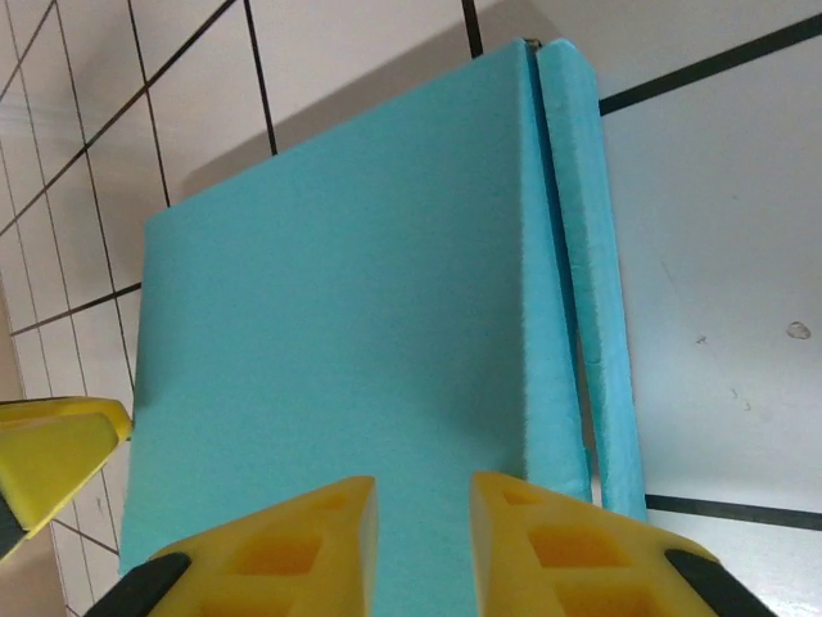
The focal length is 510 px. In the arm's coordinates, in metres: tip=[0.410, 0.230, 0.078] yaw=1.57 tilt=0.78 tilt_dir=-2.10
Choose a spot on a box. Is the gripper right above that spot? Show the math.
Box: at (334, 334)
Where the gripper would land: (462, 478)
Gap right in the picture ≈ -0.042 m
Gap up in the picture ≈ 0.025 m
Picture right, in the arm's axes = (cos(yaw), sin(yaw)) = (cos(1.57), sin(1.57)) = (0.001, 1.000)
Picture up, in the arm's axes = (-sin(yaw), cos(yaw)) = (-1.000, 0.001)
Move = gap right · picture right + gap up · picture up = -0.042 · (0.001, 1.000) + 0.025 · (-1.000, 0.001) = (-0.025, -0.042) m
Goal = tip + move = (0.410, 0.230) + (-0.025, -0.042) = (0.385, 0.188) m
Distance to move = √((-0.025)² + (-0.042)²) = 0.049 m
Lined up (within 0.02 m)? 0.049 ≥ 0.02, so no
